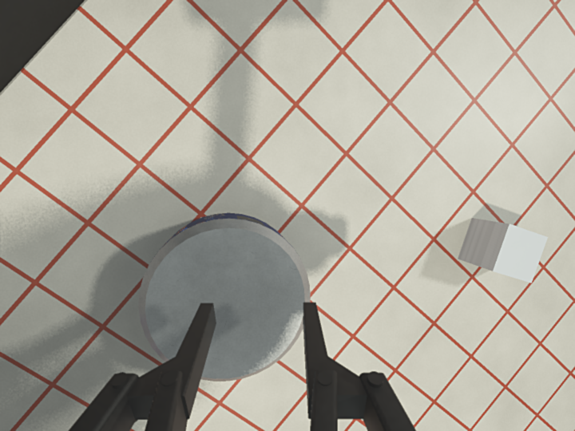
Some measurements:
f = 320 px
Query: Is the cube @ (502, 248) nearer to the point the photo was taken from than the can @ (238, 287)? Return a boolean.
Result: False
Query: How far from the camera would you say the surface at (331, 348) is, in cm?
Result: About 20.8 cm
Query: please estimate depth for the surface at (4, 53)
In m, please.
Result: About 0.613 m
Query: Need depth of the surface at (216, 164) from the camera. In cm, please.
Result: About 18.1 cm
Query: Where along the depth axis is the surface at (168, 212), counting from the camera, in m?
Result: About 0.179 m
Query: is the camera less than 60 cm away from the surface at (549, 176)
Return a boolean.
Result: True
